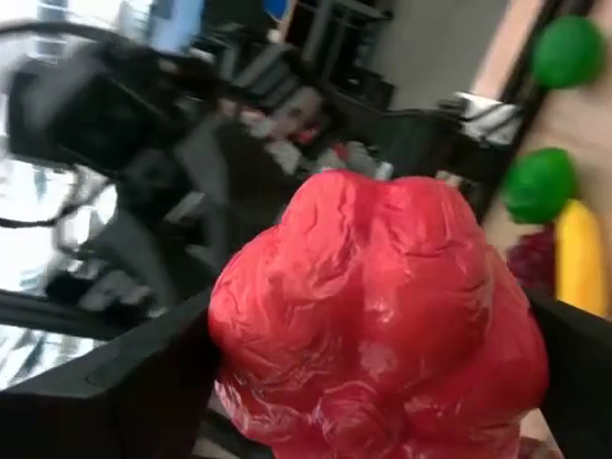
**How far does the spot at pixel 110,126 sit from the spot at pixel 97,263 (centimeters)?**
Just about 7.3 centimeters.

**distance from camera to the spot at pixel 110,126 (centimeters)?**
It's 20.6 centimeters away.

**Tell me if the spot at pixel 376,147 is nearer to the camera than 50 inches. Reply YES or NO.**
YES.

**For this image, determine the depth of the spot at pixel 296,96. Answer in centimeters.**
21.9 centimeters from the camera.

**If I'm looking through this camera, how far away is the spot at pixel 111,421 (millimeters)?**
60 millimeters.

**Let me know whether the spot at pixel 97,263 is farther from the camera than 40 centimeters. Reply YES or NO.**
NO.

